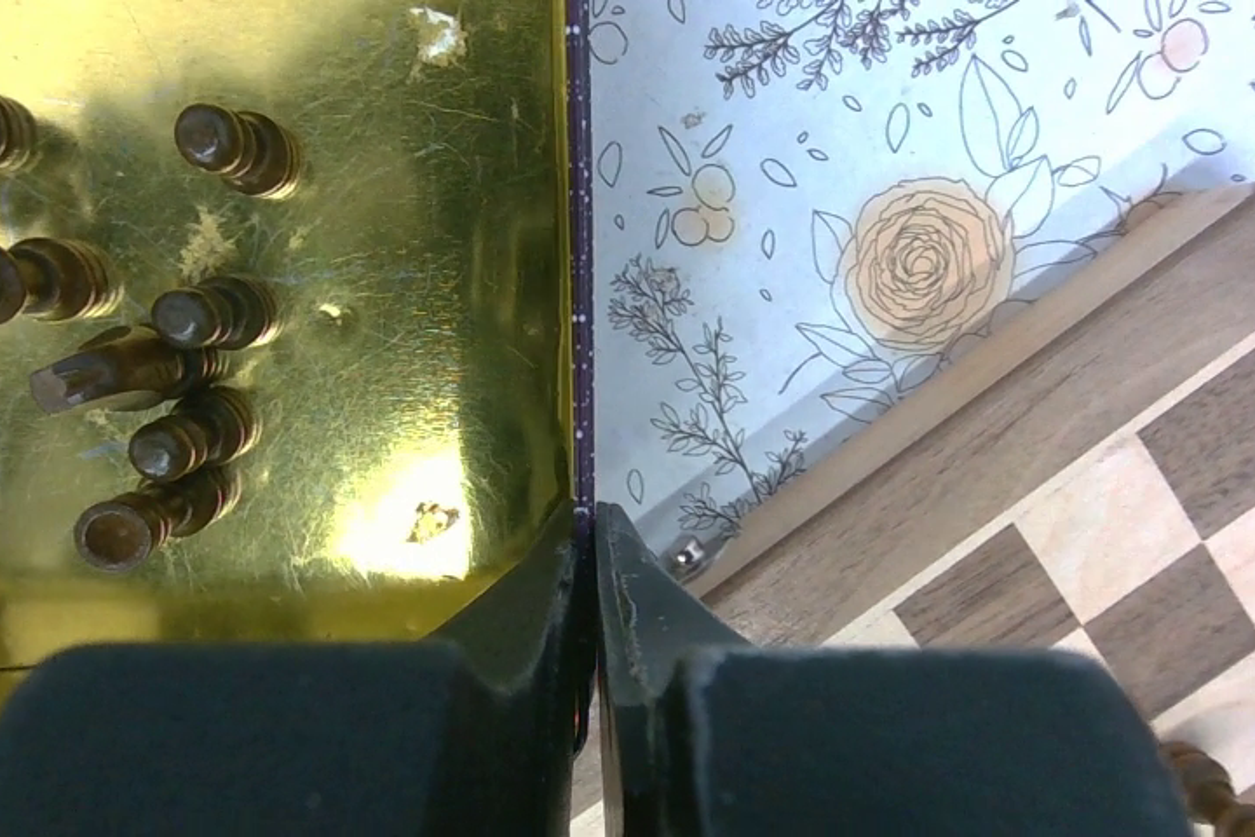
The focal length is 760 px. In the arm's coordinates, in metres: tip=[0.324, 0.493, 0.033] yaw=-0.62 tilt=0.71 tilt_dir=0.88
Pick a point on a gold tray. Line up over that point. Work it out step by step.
Gold tray: at (410, 387)
Where the gripper would land: (585, 488)
Gap right in the image ≈ -0.037 m
Gap up in the image ≈ 0.024 m
Image right, in the arm's axes = (cos(yaw), sin(yaw)) = (cos(-0.62), sin(-0.62)) = (0.814, -0.581)
Image up, in the arm's axes = (-sin(yaw), cos(yaw)) = (0.581, 0.814)
Move = gap right * image right + gap up * image up = -0.037 * (0.814, -0.581) + 0.024 * (0.581, 0.814) = (-0.016, 0.041) m
Goal = tip + move = (0.324, 0.493) + (-0.016, 0.041) = (0.308, 0.534) m
Distance to move = sqrt((-0.016)^2 + 0.041^2) = 0.044 m
Lined up before moving (within 0.02 m)? 0.044 >= 0.02, so no
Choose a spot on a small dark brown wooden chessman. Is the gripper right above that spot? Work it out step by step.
Small dark brown wooden chessman: at (236, 147)
Where the gripper would land: (585, 488)
Gap right in the image ≈ -0.061 m
Gap up in the image ≈ 0.070 m
Image right, in the arm's axes = (cos(yaw), sin(yaw)) = (cos(-0.62), sin(-0.62)) = (0.814, -0.581)
Image up, in the arm's axes = (-sin(yaw), cos(yaw)) = (0.581, 0.814)
Move = gap right * image right + gap up * image up = -0.061 * (0.814, -0.581) + 0.070 * (0.581, 0.814) = (-0.009, 0.092) m
Goal = tip + move = (0.324, 0.493) + (-0.009, 0.092) = (0.315, 0.585) m
Distance to move = sqrt((-0.009)^2 + 0.092^2) = 0.092 m
Lined up (within 0.02 m)? 0.092 >= 0.02, so no
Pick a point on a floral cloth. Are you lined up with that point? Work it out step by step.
Floral cloth: at (877, 161)
Where the gripper would land: (585, 488)
Gap right in the image ≈ 0.065 m
Gap up in the image ≈ 0.072 m
Image right, in the arm's axes = (cos(yaw), sin(yaw)) = (cos(-0.62), sin(-0.62)) = (0.814, -0.581)
Image up, in the arm's axes = (-sin(yaw), cos(yaw)) = (0.581, 0.814)
Move = gap right * image right + gap up * image up = 0.065 * (0.814, -0.581) + 0.072 * (0.581, 0.814) = (0.095, 0.021) m
Goal = tip + move = (0.324, 0.493) + (0.095, 0.021) = (0.419, 0.514) m
Distance to move = sqrt(0.095^2 + 0.021^2) = 0.097 m
Lined up (within 0.02 m)? 0.097 >= 0.02, so no
